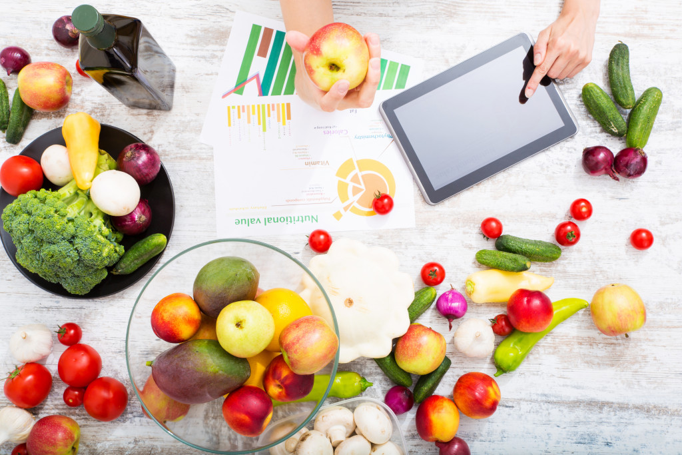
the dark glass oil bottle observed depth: 66.8cm.
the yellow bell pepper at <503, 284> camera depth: 75.4cm.
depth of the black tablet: 77.4cm.
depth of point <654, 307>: 78.3cm.
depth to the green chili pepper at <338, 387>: 72.5cm.
